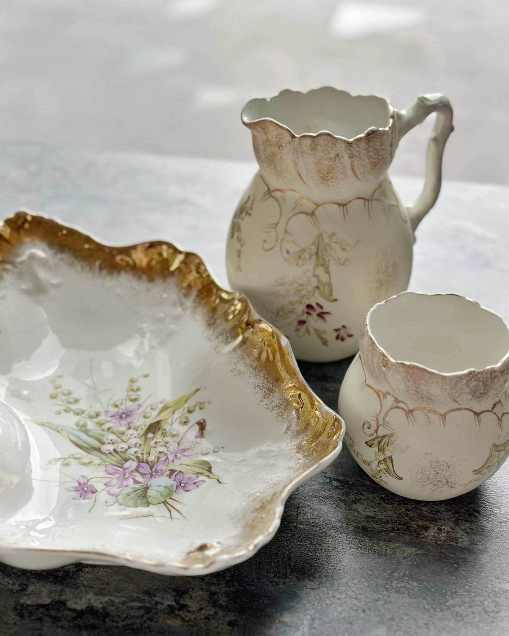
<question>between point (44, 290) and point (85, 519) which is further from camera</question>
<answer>point (44, 290)</answer>
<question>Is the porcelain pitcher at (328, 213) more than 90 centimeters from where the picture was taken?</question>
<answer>no</answer>
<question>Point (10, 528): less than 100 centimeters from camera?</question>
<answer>yes</answer>
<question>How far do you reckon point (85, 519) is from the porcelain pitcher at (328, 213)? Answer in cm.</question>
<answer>17.0 centimeters</answer>
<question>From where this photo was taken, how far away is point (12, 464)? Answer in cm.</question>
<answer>44.8 centimeters</answer>
